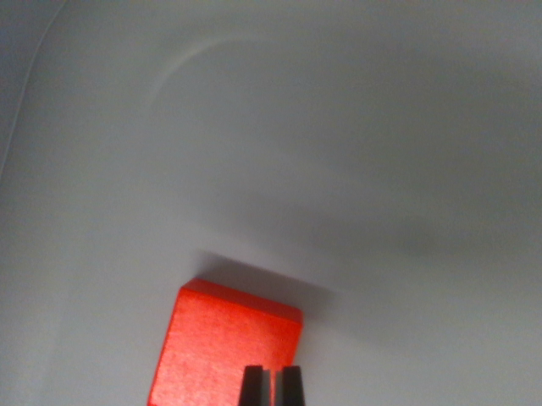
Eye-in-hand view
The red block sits 17.7cm from the camera.
